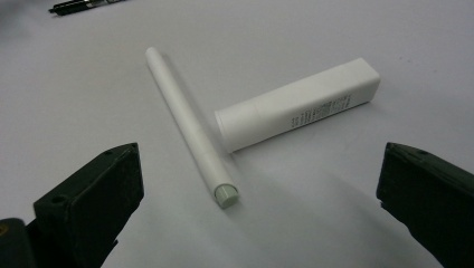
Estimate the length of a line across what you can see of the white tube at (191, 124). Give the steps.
True span ≈ 1.2 cm
Opposite edges: (181, 131), (198, 121)
Span in pixels = sqrt((198 - 181)^2 + (131 - 121)^2) = 20 px
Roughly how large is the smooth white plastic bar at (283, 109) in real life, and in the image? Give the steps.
True span ≈ 8.7 cm
Opposite edges: (222, 132), (378, 74)
Span in pixels = sqrt((378 - 222)^2 + (132 - 74)^2) = 166 px
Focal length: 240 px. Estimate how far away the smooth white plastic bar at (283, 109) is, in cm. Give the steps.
Depth = focal length * true span / span in pixels = 240 * 8.7 / 166 = 12.6 cm
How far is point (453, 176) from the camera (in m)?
0.061
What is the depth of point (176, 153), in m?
0.148
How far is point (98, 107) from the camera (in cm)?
18.6
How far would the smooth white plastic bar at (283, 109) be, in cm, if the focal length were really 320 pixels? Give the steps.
Depth = focal length * true span / span in pixels = 320 * 8.7 / 166 = 16.8 cm
